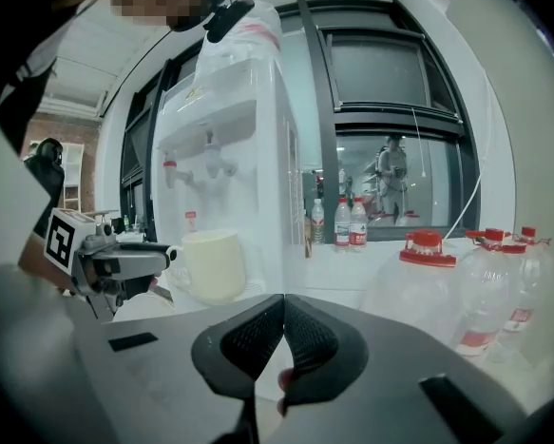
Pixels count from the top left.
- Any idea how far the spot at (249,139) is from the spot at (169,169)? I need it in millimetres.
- Around 156 millimeters.
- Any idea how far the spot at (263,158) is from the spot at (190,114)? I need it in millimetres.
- Around 186 millimeters.
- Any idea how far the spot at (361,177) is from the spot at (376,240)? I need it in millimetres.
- Around 407 millimeters.
